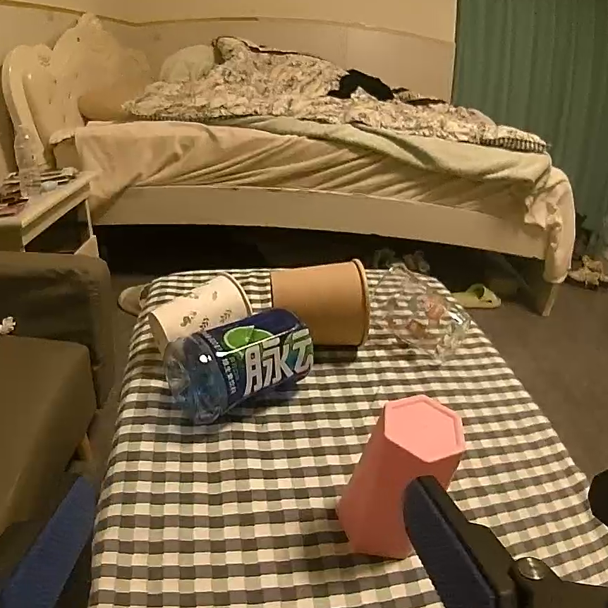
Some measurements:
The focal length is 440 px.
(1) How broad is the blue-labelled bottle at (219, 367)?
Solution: About 2.4 inches
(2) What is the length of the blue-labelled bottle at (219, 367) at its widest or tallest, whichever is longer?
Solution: About 4.7 inches
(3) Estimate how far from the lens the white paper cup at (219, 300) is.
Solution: About 15.2 inches
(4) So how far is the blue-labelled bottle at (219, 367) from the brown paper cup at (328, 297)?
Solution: About 5.3 inches
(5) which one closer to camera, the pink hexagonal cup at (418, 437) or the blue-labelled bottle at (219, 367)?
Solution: The pink hexagonal cup
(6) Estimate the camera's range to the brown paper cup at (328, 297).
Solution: About 15.3 inches
